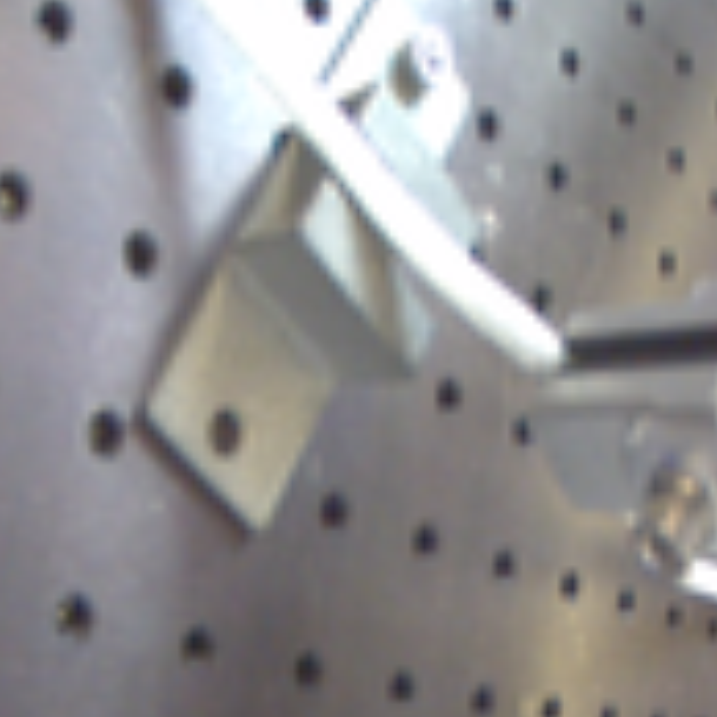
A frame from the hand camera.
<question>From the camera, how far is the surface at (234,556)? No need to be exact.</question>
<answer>~17cm</answer>
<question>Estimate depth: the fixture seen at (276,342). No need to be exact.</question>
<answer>~17cm</answer>
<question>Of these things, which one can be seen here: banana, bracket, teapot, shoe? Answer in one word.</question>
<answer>Bracket</answer>
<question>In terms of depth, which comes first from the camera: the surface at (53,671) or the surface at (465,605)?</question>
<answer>the surface at (53,671)</answer>
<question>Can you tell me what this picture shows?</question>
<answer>It shows a blurry view of a metal surface dotted with rows of holes, with an angled metal bracket, a long pale bar and some other metal parts on it.</answer>
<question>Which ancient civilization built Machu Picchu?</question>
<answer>Machu Picchu was built by the Inca.</answer>
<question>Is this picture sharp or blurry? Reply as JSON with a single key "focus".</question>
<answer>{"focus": "blurry"}</answer>
